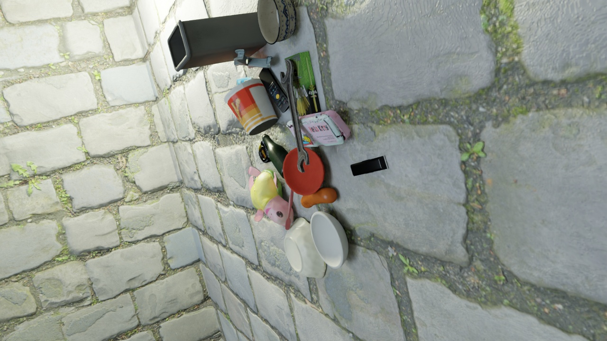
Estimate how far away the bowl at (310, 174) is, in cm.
108.8
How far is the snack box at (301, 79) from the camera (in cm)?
103.4
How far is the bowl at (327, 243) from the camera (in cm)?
109.4
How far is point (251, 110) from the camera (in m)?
1.175
